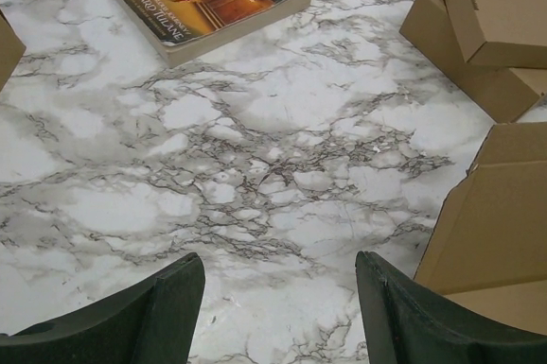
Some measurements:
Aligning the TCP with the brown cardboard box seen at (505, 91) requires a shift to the right.
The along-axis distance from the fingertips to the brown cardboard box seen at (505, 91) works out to 28.8 cm.
